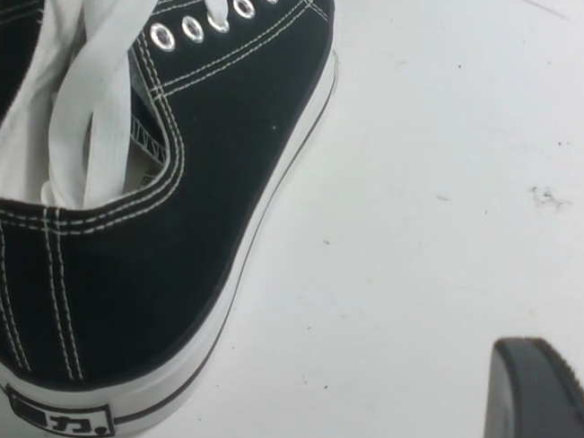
(1) Between the table at column 499, row 137 and point column 50, row 225, how far is it (cm)?
Solution: Somewhere around 21.5cm.
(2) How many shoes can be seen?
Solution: Just one
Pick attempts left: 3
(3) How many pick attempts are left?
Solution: 3 attempts
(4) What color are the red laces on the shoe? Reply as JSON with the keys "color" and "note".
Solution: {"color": "white", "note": "The laces are white, not red."}
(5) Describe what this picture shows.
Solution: A black canvas sneaker with pale stitching lies on a scuffed white surface, with part of a dark gripper finger at the lower right.
